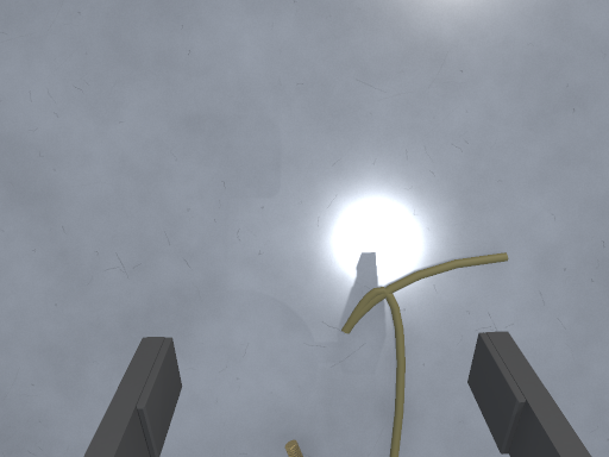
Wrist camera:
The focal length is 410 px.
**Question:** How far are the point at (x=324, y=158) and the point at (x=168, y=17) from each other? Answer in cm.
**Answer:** 12.0 cm

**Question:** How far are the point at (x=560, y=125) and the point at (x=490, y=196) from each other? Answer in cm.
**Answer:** 5.5 cm

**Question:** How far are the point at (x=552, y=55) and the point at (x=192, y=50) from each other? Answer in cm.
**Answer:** 20.3 cm

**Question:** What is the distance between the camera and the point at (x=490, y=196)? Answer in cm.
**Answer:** 23.6 cm

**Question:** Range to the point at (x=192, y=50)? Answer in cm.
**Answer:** 23.5 cm

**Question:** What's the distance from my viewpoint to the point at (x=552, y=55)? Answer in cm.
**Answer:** 23.1 cm

